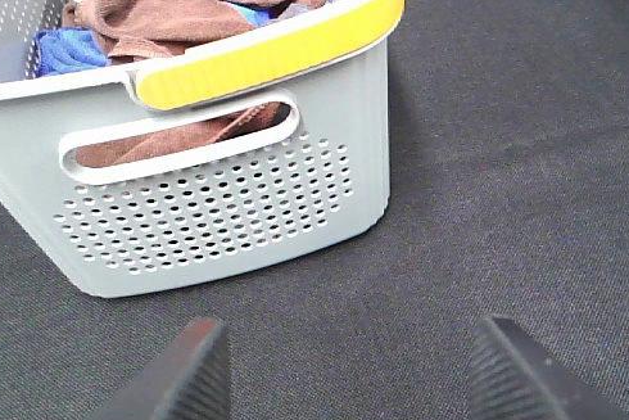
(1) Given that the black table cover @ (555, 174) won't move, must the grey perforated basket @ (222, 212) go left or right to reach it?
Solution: Right.
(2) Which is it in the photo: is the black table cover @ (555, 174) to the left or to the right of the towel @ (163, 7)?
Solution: Right.
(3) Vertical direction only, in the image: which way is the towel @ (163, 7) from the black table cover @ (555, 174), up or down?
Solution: Up.
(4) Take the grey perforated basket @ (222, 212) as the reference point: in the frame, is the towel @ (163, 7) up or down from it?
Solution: Up.
